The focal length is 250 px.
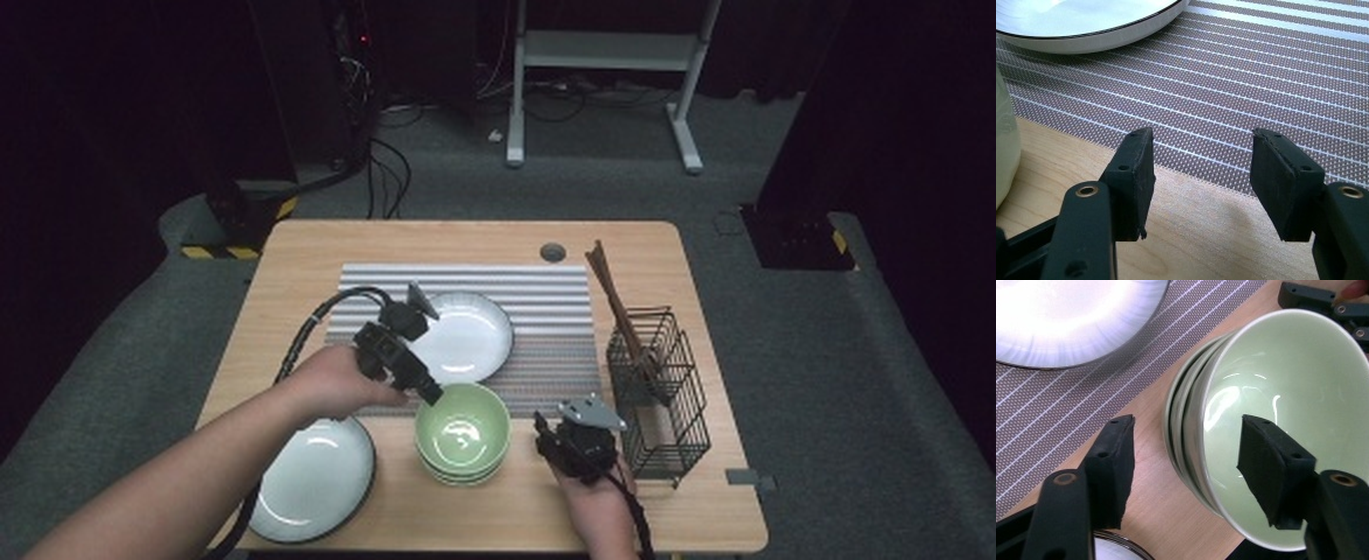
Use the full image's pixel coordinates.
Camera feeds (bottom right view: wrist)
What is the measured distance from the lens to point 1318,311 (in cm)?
20.8

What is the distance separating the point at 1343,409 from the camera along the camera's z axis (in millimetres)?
177

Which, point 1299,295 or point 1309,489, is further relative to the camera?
point 1299,295

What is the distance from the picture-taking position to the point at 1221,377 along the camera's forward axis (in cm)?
20.5

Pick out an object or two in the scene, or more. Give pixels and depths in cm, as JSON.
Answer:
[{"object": "top pale-green ceramic bowl", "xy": [1294, 414], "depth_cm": 20.4}]

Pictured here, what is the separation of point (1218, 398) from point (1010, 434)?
166 mm

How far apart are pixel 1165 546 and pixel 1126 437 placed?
0.598 feet

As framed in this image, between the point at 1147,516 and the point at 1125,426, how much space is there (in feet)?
0.52

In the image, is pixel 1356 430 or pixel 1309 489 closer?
pixel 1309 489

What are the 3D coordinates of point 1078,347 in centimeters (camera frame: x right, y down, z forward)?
(-7.5, -5.3, 17.7)

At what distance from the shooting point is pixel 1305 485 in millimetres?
75

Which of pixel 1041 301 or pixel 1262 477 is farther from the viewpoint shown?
pixel 1041 301

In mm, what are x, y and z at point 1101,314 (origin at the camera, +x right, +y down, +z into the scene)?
(-61, -79, 186)

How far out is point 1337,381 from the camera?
17.1 centimetres

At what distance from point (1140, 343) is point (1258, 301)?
0.392ft

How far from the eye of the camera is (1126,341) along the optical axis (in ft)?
0.56

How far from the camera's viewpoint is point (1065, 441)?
19.5cm

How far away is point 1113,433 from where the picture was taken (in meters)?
0.09
